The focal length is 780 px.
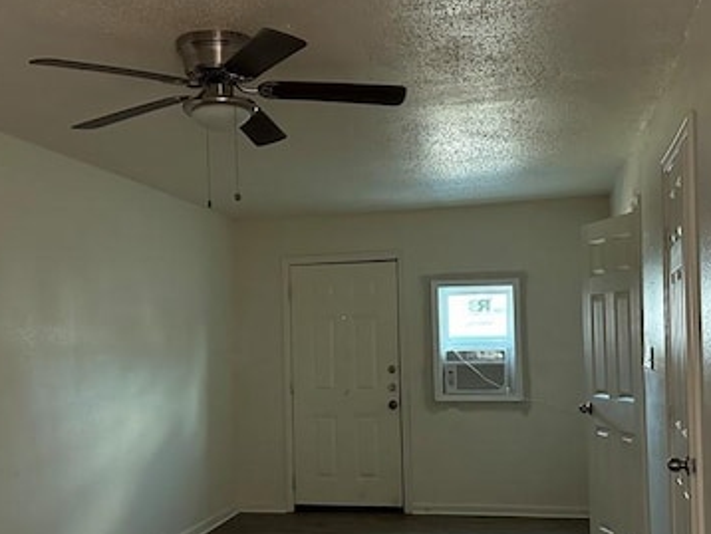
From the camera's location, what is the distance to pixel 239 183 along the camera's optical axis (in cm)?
510

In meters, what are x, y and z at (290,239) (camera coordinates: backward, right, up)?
(-6.49, -0.53, 0.22)

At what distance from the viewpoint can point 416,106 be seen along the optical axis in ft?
11.5

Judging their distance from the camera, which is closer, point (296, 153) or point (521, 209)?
point (296, 153)

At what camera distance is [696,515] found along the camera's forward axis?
2.52m

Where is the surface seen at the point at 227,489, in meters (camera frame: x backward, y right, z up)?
(-6.18, -1.03, -1.79)

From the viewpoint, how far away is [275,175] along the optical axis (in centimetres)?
484

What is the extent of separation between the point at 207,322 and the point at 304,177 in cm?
167

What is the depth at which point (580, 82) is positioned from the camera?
3.26 m

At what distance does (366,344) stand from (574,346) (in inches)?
64.3

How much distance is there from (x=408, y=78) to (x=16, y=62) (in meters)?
1.44

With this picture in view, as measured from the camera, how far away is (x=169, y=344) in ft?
17.5

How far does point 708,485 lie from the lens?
2378mm

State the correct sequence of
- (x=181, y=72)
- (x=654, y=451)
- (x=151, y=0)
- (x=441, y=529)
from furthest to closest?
(x=441, y=529) > (x=654, y=451) > (x=181, y=72) > (x=151, y=0)

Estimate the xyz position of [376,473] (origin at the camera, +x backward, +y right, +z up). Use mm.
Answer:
(-6235, 168, -1676)

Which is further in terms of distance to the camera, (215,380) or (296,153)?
(215,380)

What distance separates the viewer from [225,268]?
637 centimetres

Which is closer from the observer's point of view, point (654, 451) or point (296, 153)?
point (654, 451)

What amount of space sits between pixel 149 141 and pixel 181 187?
113 centimetres

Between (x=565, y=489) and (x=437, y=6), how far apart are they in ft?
14.3

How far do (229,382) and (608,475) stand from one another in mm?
3147

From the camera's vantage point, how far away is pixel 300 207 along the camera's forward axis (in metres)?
5.99

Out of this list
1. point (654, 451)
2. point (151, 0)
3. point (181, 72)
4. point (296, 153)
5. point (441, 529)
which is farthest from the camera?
point (441, 529)
